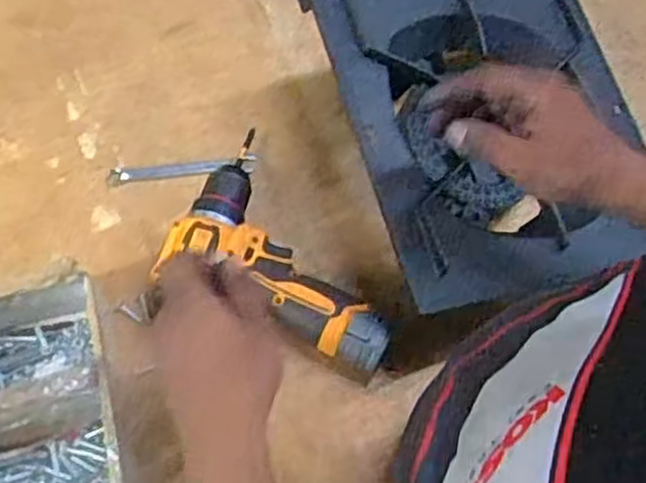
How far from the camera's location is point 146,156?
737 millimetres

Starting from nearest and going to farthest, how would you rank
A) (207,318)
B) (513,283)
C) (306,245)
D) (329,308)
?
(207,318) → (513,283) → (329,308) → (306,245)

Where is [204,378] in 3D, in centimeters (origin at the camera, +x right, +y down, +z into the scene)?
(-6.9, 8.0, 44.8)

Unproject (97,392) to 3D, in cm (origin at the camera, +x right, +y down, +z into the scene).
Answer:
(-16.9, 11.3, 57.7)

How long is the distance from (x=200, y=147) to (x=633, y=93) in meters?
0.434

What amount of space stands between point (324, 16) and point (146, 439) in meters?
0.371

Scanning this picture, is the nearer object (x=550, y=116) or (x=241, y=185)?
(x=550, y=116)

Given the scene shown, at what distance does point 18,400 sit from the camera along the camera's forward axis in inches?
22.02

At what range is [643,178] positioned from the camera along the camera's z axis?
46.7 cm

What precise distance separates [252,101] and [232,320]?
1.162ft

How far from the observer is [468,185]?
2.138 ft

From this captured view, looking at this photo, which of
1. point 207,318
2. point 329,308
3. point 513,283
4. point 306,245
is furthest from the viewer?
point 306,245

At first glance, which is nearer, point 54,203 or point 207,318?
point 207,318

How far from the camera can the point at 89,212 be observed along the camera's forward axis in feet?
2.341

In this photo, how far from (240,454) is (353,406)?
0.225m

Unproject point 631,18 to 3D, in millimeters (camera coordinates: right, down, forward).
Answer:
(326, -236, 803)

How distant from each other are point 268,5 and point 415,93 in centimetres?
26.2

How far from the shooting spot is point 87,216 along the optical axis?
28.04 inches

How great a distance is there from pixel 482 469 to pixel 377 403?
0.363m

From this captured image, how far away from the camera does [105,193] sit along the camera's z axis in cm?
72.1

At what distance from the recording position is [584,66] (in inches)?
28.33

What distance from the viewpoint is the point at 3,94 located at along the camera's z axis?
2.475 ft
